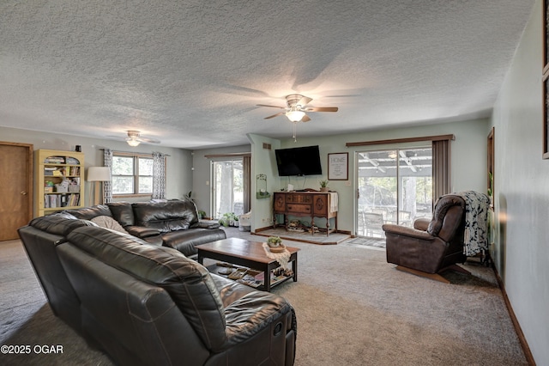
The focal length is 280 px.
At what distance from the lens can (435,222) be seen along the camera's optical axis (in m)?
3.51

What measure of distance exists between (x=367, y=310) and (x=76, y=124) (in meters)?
5.81

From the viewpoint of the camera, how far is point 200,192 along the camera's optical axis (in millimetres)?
9219

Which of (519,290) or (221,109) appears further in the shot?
(221,109)

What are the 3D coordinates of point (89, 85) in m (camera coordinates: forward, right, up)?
(3.19, -2.11, 1.11)

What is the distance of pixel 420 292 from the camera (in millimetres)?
3111

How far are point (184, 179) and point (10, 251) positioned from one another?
4.84 meters

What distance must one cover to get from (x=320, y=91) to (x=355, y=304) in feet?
7.89

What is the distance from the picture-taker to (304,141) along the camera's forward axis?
7.08 metres

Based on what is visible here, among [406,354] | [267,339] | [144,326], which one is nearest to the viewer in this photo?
[144,326]

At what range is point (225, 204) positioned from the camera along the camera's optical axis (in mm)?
8758

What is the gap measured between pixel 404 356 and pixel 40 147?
7.54 meters

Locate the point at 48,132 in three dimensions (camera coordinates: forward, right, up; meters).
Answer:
(6.16, -4.99, 1.11)

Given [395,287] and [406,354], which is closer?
[406,354]

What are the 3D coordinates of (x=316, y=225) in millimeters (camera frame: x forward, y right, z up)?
(6852, 1020, -1041)

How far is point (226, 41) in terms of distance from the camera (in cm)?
220

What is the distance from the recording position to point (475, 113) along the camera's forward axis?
4.56 meters

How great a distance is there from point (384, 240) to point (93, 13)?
5.80m

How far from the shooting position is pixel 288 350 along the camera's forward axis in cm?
170

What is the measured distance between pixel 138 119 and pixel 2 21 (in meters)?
3.10

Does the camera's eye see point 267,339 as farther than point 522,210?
No

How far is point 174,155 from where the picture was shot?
8914mm

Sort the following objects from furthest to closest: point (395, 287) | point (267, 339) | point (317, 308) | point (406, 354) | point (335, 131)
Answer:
point (335, 131) > point (395, 287) > point (317, 308) > point (406, 354) > point (267, 339)
